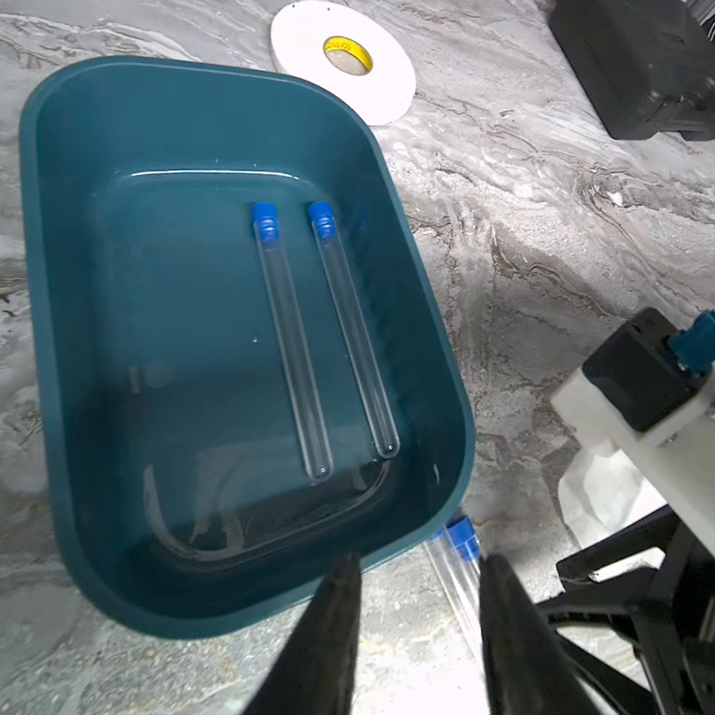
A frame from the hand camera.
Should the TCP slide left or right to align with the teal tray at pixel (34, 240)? My answer: left.
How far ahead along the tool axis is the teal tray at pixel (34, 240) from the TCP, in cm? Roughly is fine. 10 centimetres ahead.
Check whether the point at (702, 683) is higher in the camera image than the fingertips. No.
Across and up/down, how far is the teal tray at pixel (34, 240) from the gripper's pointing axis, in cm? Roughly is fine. Go 15 centimetres left and 5 centimetres up.
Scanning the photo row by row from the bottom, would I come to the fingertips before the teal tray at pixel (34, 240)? Yes.
